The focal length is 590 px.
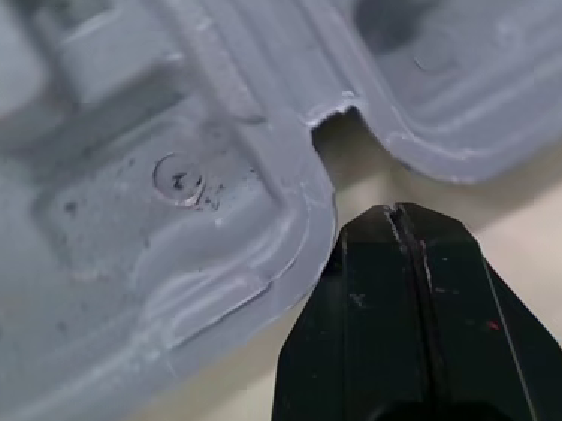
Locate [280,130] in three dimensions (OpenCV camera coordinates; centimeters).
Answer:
(0.0, -1.2, 8.6)

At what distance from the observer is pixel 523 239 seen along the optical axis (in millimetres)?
96

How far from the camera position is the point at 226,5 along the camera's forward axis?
0.084 meters

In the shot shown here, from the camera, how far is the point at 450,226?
0.085 metres

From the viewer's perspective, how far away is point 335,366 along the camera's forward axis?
62mm

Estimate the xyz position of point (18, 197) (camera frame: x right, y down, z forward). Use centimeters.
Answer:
(-4.1, -0.2, 9.6)

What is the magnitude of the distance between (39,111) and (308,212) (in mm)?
43

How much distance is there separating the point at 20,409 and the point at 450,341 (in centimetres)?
6.5

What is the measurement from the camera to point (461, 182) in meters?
0.084

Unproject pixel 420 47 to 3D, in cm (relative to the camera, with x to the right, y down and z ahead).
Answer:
(2.2, -2.6, 9.0)

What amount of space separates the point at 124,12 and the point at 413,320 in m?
0.060

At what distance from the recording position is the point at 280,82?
0.280 ft

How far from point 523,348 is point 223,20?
5.9 centimetres

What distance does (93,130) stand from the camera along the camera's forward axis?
0.093m

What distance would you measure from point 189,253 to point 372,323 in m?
0.037

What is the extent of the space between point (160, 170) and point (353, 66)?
34mm

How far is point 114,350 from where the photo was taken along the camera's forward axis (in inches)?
3.57

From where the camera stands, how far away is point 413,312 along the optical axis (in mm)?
66
